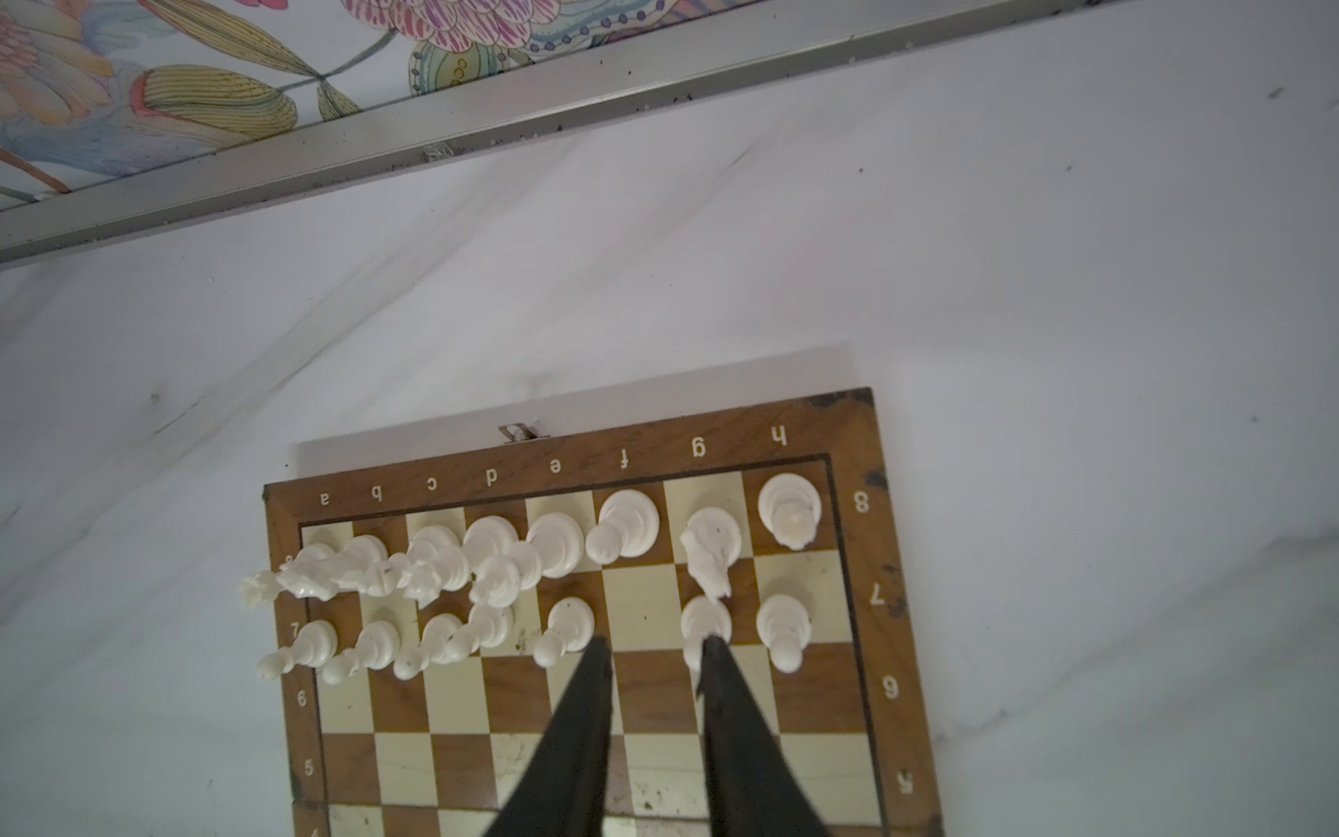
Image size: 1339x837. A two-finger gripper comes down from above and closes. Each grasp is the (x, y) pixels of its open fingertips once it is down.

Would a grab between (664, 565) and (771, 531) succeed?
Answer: Yes

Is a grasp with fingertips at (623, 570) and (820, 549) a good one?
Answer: No

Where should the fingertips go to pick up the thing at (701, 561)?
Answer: [[660, 556], [773, 536]]

